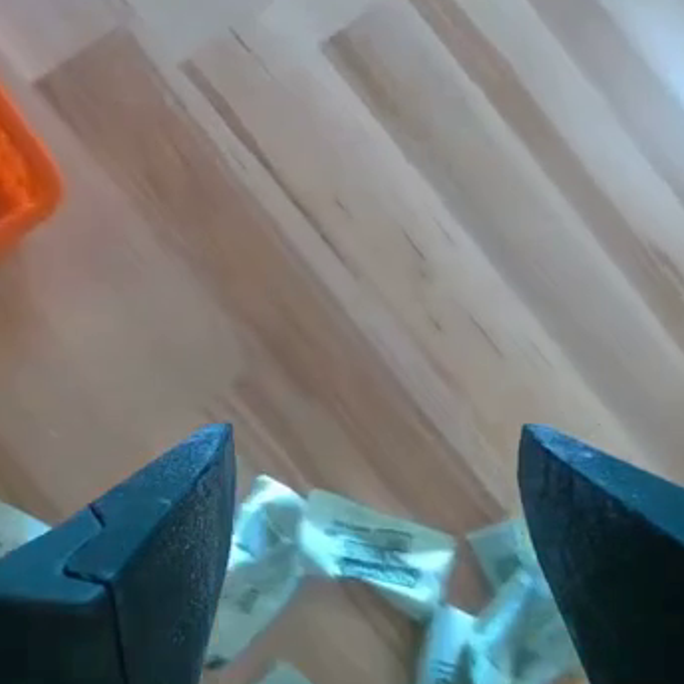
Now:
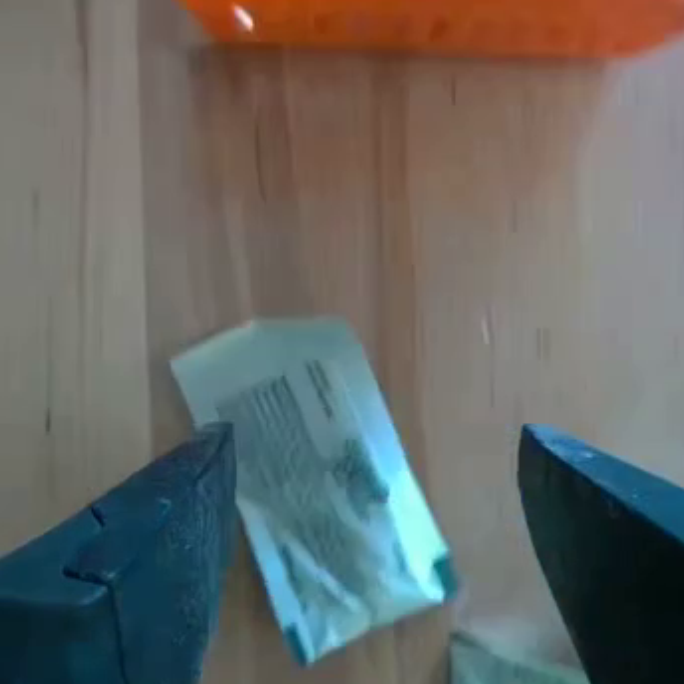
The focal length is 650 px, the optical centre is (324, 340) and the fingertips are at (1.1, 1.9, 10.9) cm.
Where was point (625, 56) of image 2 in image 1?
[26, 235]
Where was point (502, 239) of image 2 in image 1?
[27, 378]
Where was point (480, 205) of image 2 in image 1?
[2, 370]
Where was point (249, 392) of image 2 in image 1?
out of view
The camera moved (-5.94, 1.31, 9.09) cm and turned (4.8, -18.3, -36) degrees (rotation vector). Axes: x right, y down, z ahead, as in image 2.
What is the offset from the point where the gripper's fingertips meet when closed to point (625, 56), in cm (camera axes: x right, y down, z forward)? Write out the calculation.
In image 1: (26, 235)
Lens distortion: small
With the camera's turn undone = (26, 235) rotated by (-4.8, 18.3, 36) degrees = (332, 211)
Parallax in x = 332 − 625 = -293 px
Pixels from centre = 332 − 324 = 8 px
Depth = (focal length × move right − pixels from centre × move ahead) ÷ parallax = (650 × (-5.94) − 8 × 9.09) ÷ (-293) = (-3861 − 72.72) ÷ (-293) = -3933.72 ÷ (-293) = 13.4 cm
Right of the camera = (x − centre x) × depth ÷ focal length = (625 − 324) × 13.4 ÷ 650 = 6.2 cm
Down from the camera = (y − centre y) × depth ÷ focal length = (56 − 340) × 13.4 ÷ 650 = -5.9 cm
Offset = (right, down, depth) − fingertips = (6.2, -5.9, 13.4) − (1.1, 1.9, 10.9) = (5.1, -7.8, 2.5) cm
Between the fingers? no
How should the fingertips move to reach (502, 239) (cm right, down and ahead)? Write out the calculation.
In image 1: (27, 378)
Lens distortion: small
With the camera's turn undone = (27, 378) rotated by (-4.8, 18.3, 36) degrees = (256, 318)
Parallax in x = 256 − 502 = -246 px
Pixels from centre = 256 − 324 = -68 px
Depth = (focal length × move right − pixels from centre × move ahead) ÷ parallax = (650 × (-5.94) − (-68) × 9.09) ÷ (-246) = (-3861 − (-618.12)) ÷ (-246) = -3242.88 ÷ (-246) = 13.2 cm
Right of the camera = (x − centre x) × depth ÷ focal length = (502 − 324) × 13.2 ÷ 650 = 3.6 cm
Down from the camera = (y − centre y) × depth ÷ focal length = (239 − 340) × 13.2 ÷ 650 = -2.1 cm
Offset = (right, down, depth) − fingertips = (3.6, -2.1, 13.2) − (1.1, 1.9, 10.9) = (2.5, -4.0, 2.3) cm
Between the fingers? no
